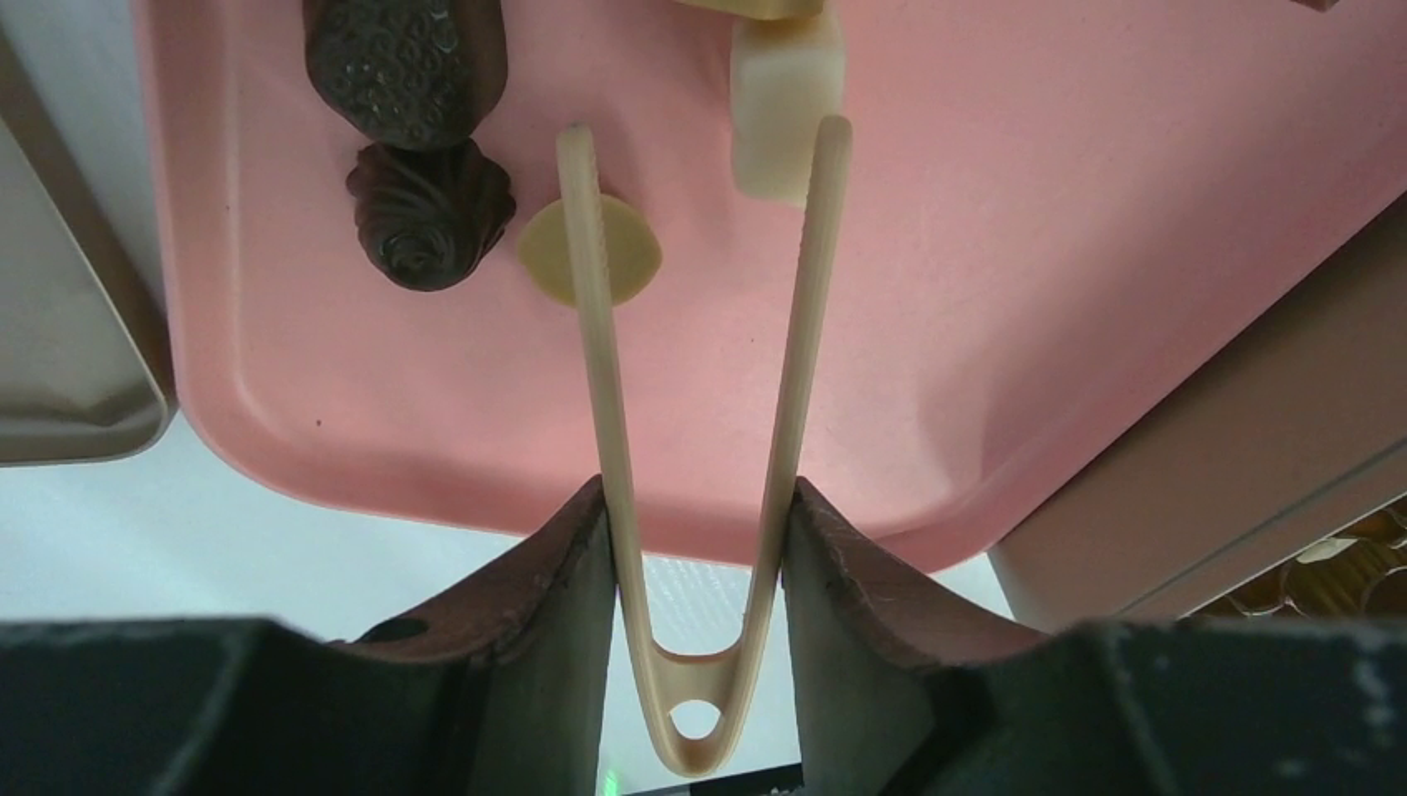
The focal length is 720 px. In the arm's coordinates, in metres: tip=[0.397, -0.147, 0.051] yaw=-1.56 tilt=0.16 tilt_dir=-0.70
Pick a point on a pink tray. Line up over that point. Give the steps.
Pink tray: at (1125, 156)
Going straight down, the gripper lands at: (684, 373)
Gap right in the picture ≈ 0.091 m
Gap up in the picture ≈ 0.052 m
Picture right, in the arm's axes = (cos(yaw), sin(yaw)) = (cos(-1.56), sin(-1.56)) = (0.011, -1.000)
Picture up, in the arm's axes = (-sin(yaw), cos(yaw)) = (1.000, 0.011)
Move = gap right × picture right + gap up × picture up = 0.091 × (0.011, -1.000) + 0.052 × (1.000, 0.011) = (0.053, -0.090) m
Goal = tip + move = (0.397, -0.147) + (0.053, -0.090) = (0.450, -0.237) m
Distance to move = √(0.053² + (-0.090)²) = 0.104 m
Lined up to begin with (within 0.02 m)? 0.104 ≥ 0.02, so no
